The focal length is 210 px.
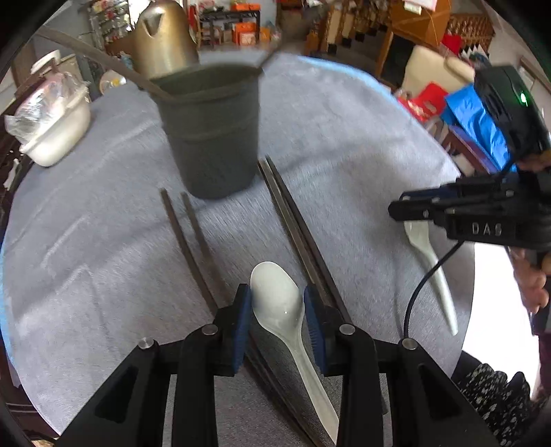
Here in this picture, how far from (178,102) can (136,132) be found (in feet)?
0.692

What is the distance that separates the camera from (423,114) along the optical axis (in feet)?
3.096

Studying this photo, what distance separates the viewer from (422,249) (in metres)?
0.167

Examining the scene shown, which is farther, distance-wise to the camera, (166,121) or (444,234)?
(444,234)

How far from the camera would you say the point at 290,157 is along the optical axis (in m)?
0.209

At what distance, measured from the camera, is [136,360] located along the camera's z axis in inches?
2.18

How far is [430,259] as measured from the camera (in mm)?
163

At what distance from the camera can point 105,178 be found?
0.187 metres

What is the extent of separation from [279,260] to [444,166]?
0.961ft

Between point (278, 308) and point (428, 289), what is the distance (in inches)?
5.78

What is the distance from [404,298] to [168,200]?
22.6 cm

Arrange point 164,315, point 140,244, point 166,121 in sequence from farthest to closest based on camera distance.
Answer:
point 140,244 → point 164,315 → point 166,121

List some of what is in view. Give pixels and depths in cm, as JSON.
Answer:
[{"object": "white soup spoon", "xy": [279, 303], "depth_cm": 11.8}, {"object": "dark utensil cup", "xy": [210, 134], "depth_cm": 11.6}]

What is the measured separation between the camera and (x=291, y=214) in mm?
176

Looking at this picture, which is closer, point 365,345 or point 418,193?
point 365,345

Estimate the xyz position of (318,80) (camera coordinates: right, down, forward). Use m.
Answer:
(0.086, -0.305, 0.325)

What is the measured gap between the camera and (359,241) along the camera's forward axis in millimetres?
171

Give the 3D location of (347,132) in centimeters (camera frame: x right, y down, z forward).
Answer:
(9.6, -13.7, 24.3)
